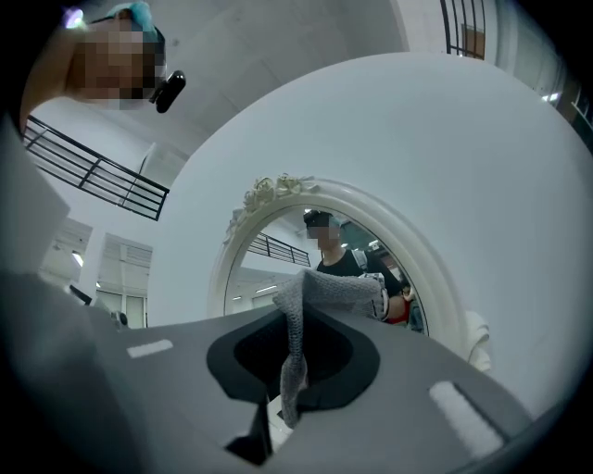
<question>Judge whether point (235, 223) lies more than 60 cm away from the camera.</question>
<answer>nope</answer>
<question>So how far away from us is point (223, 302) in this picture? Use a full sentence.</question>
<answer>Judging by eye, point (223, 302) is 35.2 cm from the camera.</answer>
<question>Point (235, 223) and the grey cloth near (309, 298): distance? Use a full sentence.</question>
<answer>Measured in 3D, the distance from point (235, 223) to the grey cloth near (309, 298) is 32.2 cm.</answer>
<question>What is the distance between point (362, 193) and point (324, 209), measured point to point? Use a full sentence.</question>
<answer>The straight-line distance between point (362, 193) and point (324, 209) is 8.9 cm.</answer>
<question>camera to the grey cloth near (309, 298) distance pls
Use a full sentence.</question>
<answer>The camera depth at the grey cloth near (309, 298) is 9.9 cm.</answer>
